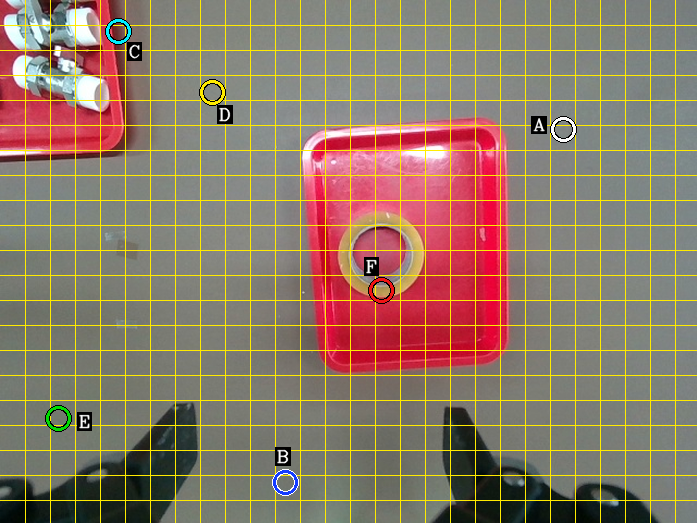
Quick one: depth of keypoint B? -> 0.658 meters
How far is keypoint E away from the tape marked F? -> 0.543 meters
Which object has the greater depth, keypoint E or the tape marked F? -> keypoint E
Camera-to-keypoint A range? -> 0.560 meters
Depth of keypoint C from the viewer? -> 0.547 meters
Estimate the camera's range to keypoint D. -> 0.559 meters
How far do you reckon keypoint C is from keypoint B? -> 0.688 meters
